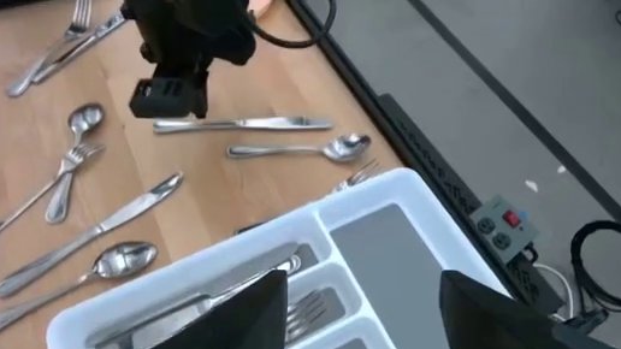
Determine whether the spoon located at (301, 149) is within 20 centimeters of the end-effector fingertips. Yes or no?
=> No
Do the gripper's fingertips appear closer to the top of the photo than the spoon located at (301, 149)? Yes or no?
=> No.
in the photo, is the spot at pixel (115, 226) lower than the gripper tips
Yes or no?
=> No.
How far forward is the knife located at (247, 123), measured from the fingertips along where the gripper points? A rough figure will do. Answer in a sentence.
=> The axial distance from the jaws to the knife located at (247, 123) is 17 inches.
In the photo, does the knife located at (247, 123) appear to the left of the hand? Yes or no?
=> Yes
